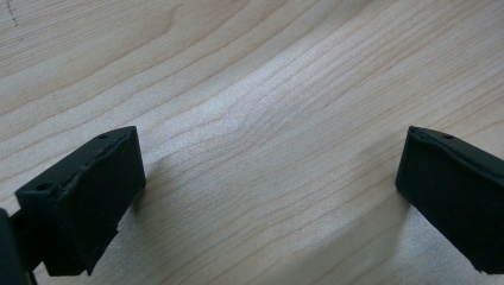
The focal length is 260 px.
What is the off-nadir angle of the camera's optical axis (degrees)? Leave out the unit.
21
